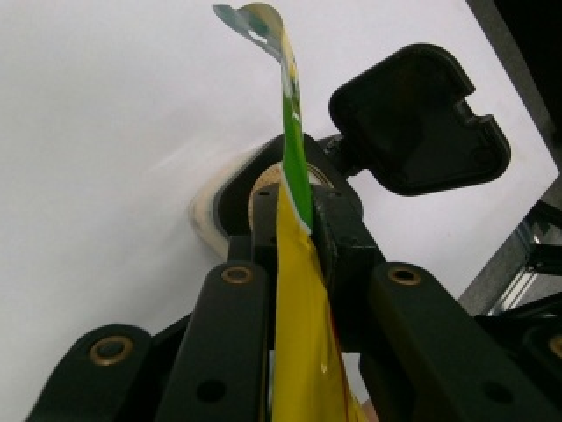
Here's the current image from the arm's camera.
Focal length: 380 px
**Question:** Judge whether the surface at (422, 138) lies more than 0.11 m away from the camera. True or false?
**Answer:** true

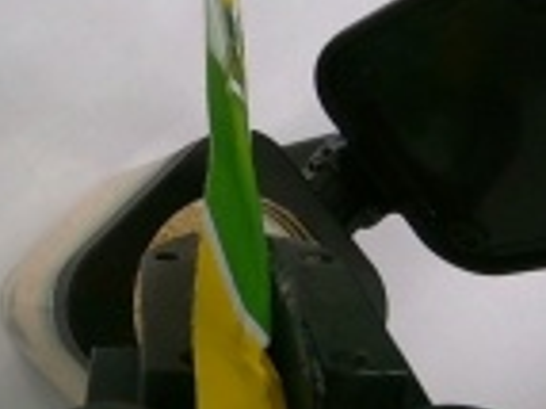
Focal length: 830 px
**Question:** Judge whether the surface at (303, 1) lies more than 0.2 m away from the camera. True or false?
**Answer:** true

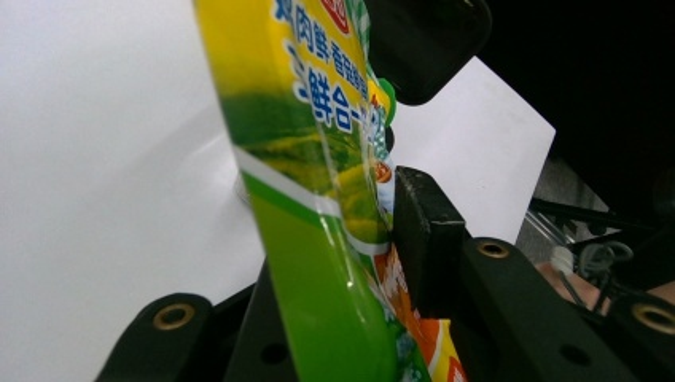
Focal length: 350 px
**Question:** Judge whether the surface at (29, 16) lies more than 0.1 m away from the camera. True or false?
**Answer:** true

